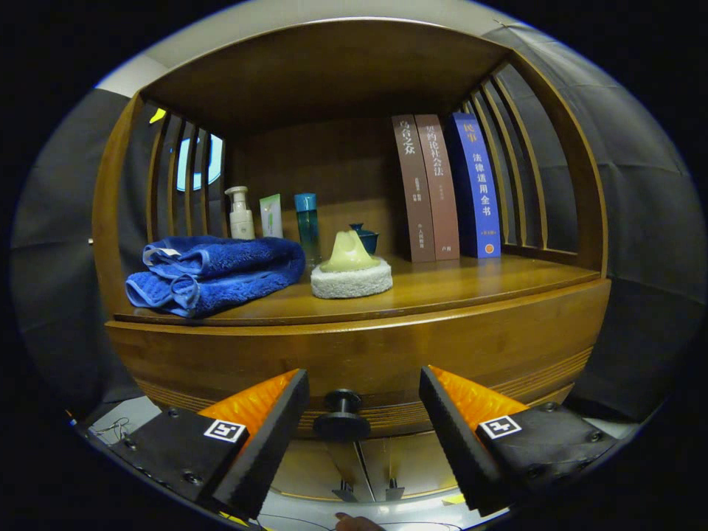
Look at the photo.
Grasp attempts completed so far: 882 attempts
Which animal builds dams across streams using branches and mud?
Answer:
The beaver
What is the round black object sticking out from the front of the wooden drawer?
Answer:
A drawer knob
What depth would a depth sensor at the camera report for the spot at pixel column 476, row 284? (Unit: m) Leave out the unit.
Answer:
0.189
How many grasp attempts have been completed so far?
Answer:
882 attempts
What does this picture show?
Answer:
A gripper's two jaws in front of a wooden cabinet whose open shelf holds a blue towel, some bottles, a tube, books and a few other small items.
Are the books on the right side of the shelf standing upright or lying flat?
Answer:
The books are standing upright.
